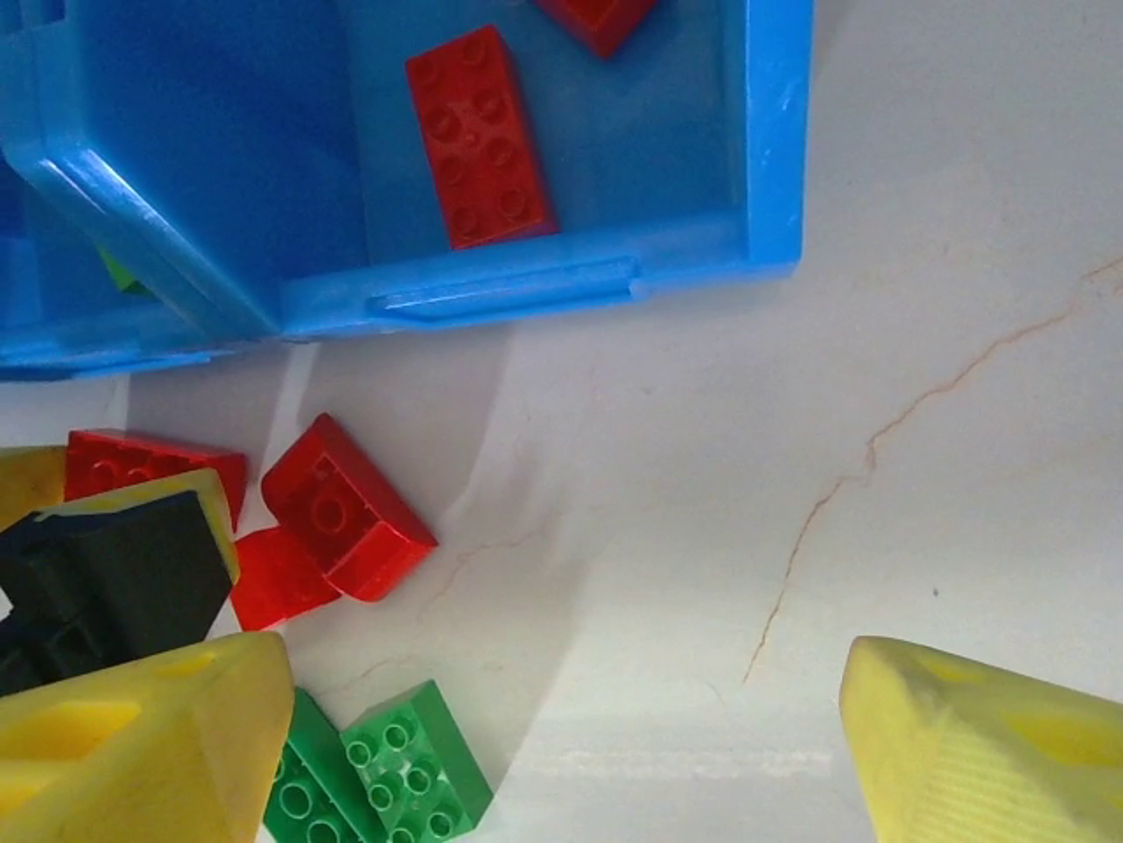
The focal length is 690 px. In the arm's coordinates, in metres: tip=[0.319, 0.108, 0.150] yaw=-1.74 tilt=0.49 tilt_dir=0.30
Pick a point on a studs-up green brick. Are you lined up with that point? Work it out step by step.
Studs-up green brick: at (407, 750)
Where the gripper would land: (663, 514)
Offset right in the image ≈ -0.082 m
Offset up in the image ≈ -0.082 m
Image right, in the arm's axes = (cos(yaw), sin(yaw)) = (cos(-1.74), sin(-1.74)) = (-0.168, -0.986)
Image up, in the arm's axes = (-sin(yaw), cos(yaw)) = (0.986, -0.168)
Move = offset right × image right + offset up × image up = -0.082 × (-0.168, -0.986) + (-0.082) × (0.986, -0.168) = (-0.067, 0.095) m
Target = tip + move = (0.319, 0.108) + (-0.067, 0.095) = (0.252, 0.203) m
Distance to move = √((-0.067)² + 0.095²) = 0.116 m
Lined up (within 0.02 m)? 0.116 ≥ 0.02, so no
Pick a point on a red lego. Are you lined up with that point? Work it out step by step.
Red lego: at (474, 122)
Where the gripper would land: (663, 514)
Offset right in the image ≈ -0.056 m
Offset up in the image ≈ 0.122 m
Image right, in the arm's axes = (cos(yaw), sin(yaw)) = (cos(-1.74), sin(-1.74)) = (-0.168, -0.986)
Image up, in the arm's axes = (-sin(yaw), cos(yaw)) = (0.986, -0.168)
Move = offset right × image right + offset up × image up = -0.056 × (-0.168, -0.986) + 0.122 × (0.986, -0.168) = (0.130, 0.035) m
Target = tip + move = (0.319, 0.108) + (0.130, 0.035) = (0.449, 0.143) m
Distance to move = √(0.130² + 0.035²) = 0.135 m
Lined up (within 0.02 m)? 0.135 ≥ 0.02, so no
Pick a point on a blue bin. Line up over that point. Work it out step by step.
Blue bin: at (232, 144)
Where the gripper would land: (663, 514)
Offset right in the image ≈ -0.108 m
Offset up in the image ≈ 0.103 m
Image right, in the arm's axes = (cos(yaw), sin(yaw)) = (cos(-1.74), sin(-1.74)) = (-0.168, -0.986)
Image up, in the arm's axes = (-sin(yaw), cos(yaw)) = (0.986, -0.168)
Move = offset right × image right + offset up × image up = -0.108 × (-0.168, -0.986) + 0.103 × (0.986, -0.168) = (0.120, 0.089) m
Target = tip + move = (0.319, 0.108) + (0.120, 0.089) = (0.439, 0.197) m
Distance to move = √(0.120² + 0.089²) = 0.149 m
Already lined up (within 0.02 m)? 0.149 ≥ 0.02, so no
